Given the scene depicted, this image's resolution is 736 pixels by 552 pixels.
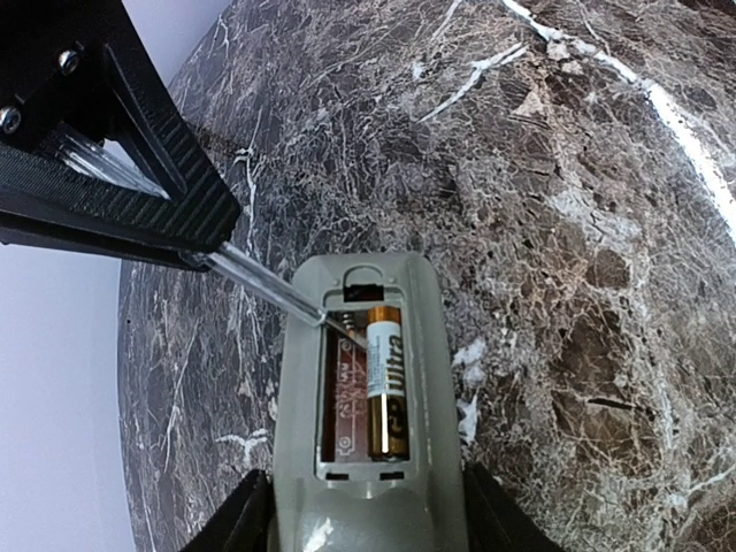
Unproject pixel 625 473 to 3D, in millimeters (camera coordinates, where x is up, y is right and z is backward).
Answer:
(-70, 96, -107)

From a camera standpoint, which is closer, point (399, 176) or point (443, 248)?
point (443, 248)

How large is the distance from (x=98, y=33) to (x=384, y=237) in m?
0.159

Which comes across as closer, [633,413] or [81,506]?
[633,413]

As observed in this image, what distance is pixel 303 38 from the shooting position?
1.018 feet

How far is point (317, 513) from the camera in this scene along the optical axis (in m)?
0.078

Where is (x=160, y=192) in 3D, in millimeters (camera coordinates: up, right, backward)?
(22, -51, -91)

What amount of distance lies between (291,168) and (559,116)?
0.606ft

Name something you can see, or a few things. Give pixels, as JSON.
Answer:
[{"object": "clear pry stick", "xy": [271, 285]}]

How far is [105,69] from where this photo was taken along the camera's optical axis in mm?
81

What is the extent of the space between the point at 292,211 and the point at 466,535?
22.3cm

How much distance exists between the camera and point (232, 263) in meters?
0.098

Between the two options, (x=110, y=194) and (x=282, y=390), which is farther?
(x=282, y=390)

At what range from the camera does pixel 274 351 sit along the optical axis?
246 millimetres

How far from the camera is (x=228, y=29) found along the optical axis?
46.5 cm

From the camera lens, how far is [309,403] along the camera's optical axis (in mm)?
98

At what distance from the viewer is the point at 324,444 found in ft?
0.296

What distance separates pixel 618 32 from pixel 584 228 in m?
0.100
